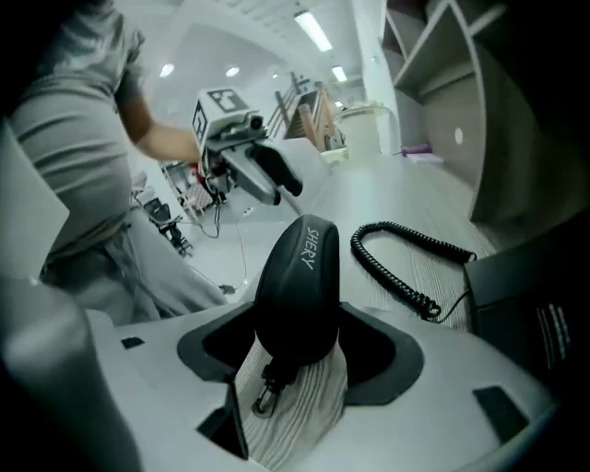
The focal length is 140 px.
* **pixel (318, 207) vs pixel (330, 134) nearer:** Pixel (318, 207).
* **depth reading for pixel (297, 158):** 0.517 meters.
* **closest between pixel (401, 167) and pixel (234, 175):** Pixel (234, 175).
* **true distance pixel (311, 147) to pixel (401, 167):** 0.408 meters.
